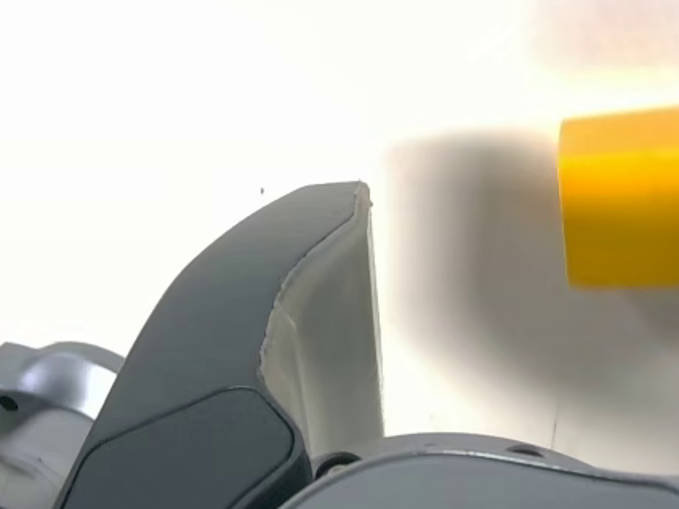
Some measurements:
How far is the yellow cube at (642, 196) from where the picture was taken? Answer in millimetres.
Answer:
158 millimetres
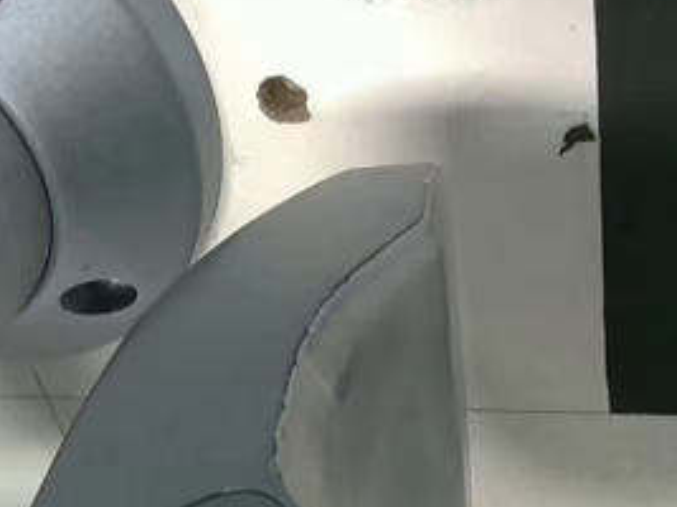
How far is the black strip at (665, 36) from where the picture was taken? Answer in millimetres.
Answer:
146 millimetres
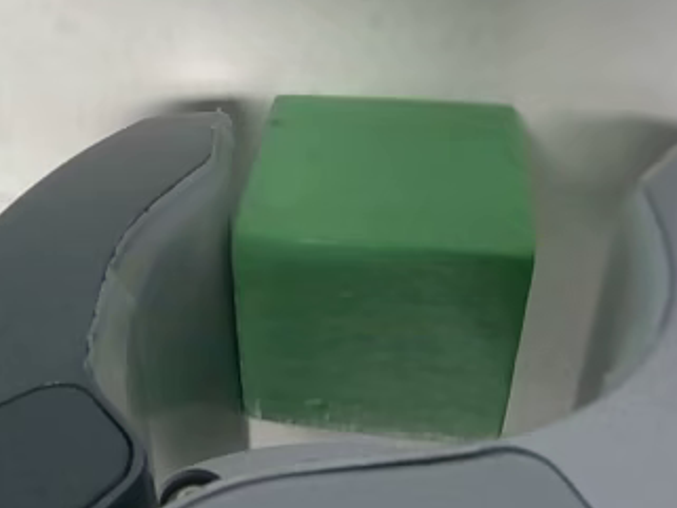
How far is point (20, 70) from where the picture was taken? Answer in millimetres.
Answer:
143 millimetres
